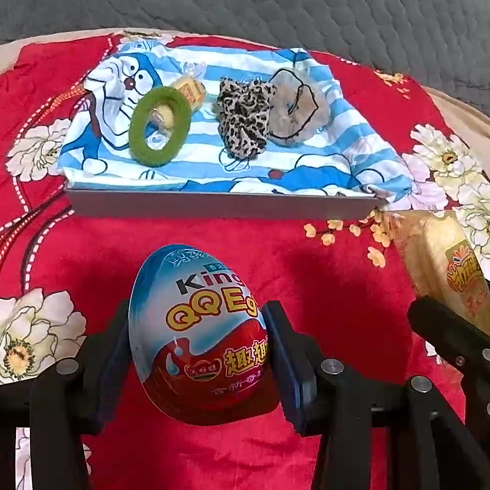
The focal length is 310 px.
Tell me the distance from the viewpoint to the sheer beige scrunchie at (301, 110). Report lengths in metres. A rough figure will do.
approximately 0.33 metres
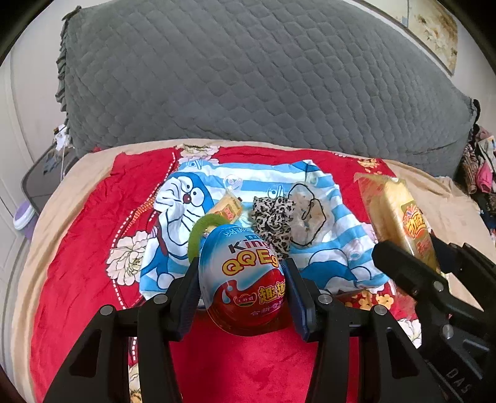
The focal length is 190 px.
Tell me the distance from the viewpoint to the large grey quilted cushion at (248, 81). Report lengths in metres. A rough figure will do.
approximately 0.44 metres
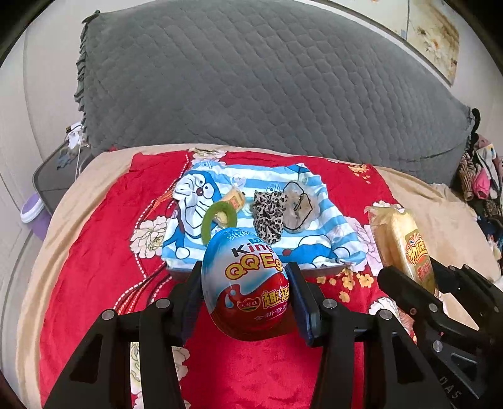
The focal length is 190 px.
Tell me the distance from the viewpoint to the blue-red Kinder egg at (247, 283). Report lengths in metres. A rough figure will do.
approximately 0.09 metres
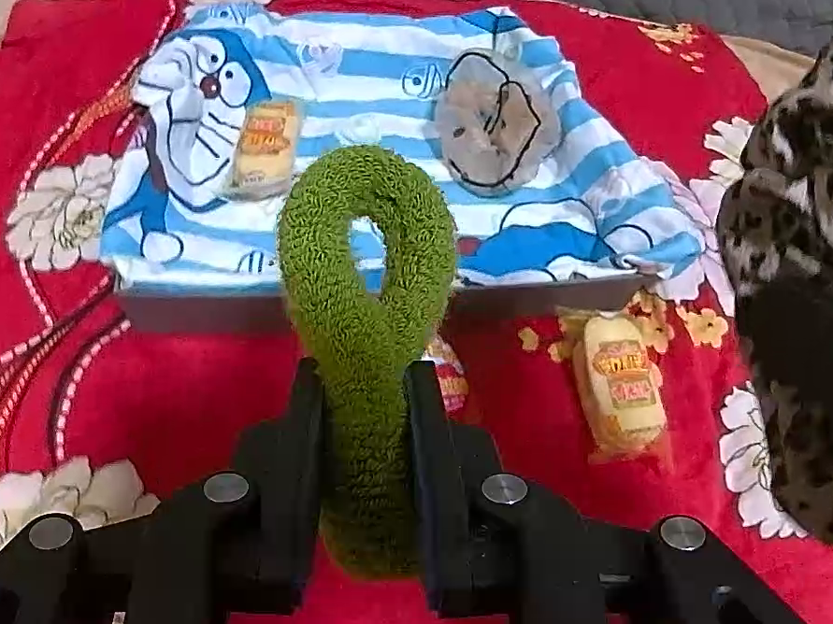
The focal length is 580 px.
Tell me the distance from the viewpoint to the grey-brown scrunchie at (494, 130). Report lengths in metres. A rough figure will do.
approximately 0.39 metres
